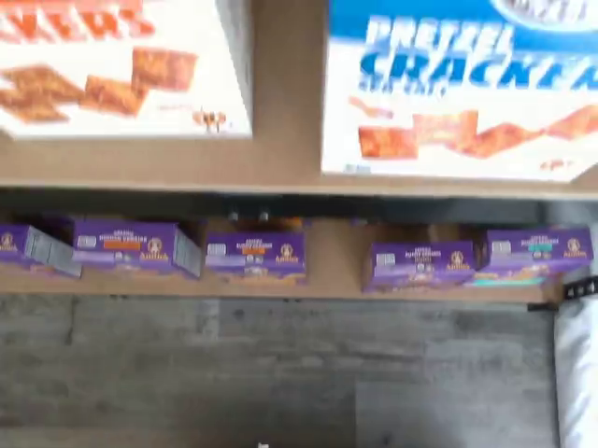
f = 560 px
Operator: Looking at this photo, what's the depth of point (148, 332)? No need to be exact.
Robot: Point (148, 332) sits 40 inches from the camera.
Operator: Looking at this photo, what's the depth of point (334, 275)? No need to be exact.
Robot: Point (334, 275) sits 38 inches from the camera.
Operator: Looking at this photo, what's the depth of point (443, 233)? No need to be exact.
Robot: Point (443, 233) sits 38 inches from the camera.
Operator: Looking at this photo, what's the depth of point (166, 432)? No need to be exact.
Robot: Point (166, 432) sits 39 inches from the camera.
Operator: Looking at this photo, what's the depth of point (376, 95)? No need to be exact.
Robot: Point (376, 95) sits 9 inches from the camera.
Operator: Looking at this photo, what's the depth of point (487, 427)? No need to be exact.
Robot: Point (487, 427) sits 38 inches from the camera.
